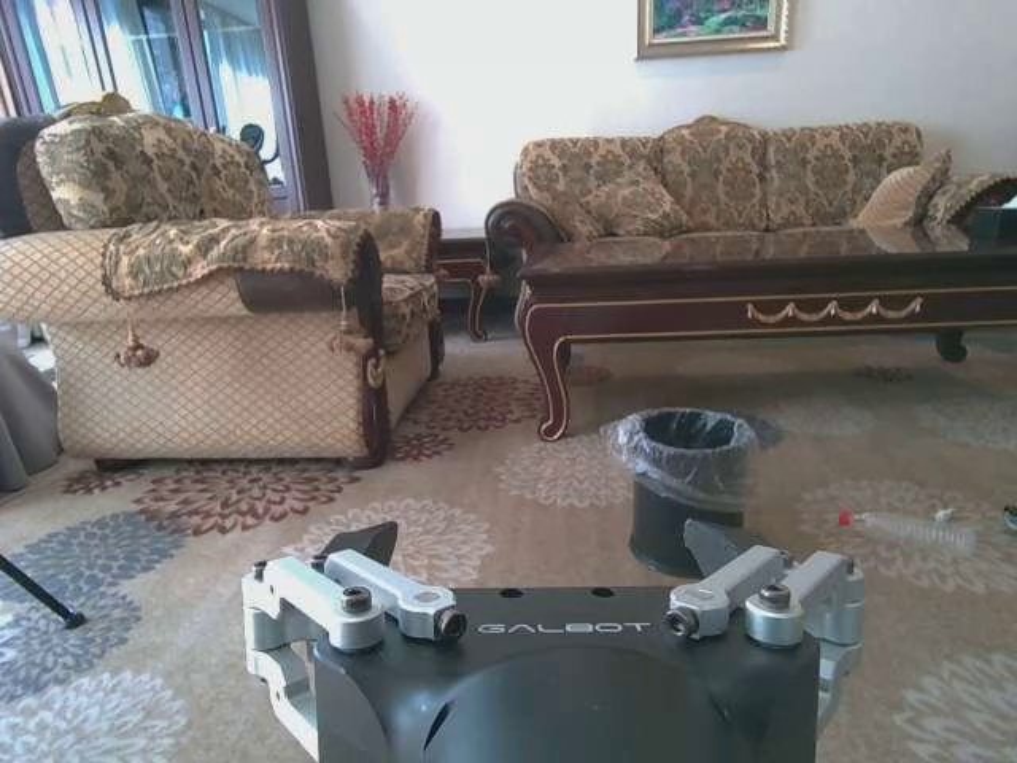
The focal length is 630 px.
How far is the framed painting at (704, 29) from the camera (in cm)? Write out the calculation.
Real span ≈ 77.6 cm
Endpoints: (639, 29), (788, 29)
Apparent span = 788 − 639 = 149 px
Distance from the camera = focal length × real span ÷ apparent span = 630 × 77.6 ÷ 149 = 328.1 cm
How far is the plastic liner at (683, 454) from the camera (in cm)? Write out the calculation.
Real span ≈ 26.9 cm
Endpoints: (606, 436), (748, 469)
Apparent span = √((748 − 606)² + (469 − 436)²) = 146 px
Distance from the camera = focal length × real span ÷ apparent span = 630 × 26.9 ÷ 146 = 116.1 cm
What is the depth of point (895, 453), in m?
1.650
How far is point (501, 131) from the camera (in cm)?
355.7
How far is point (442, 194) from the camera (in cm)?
368.9
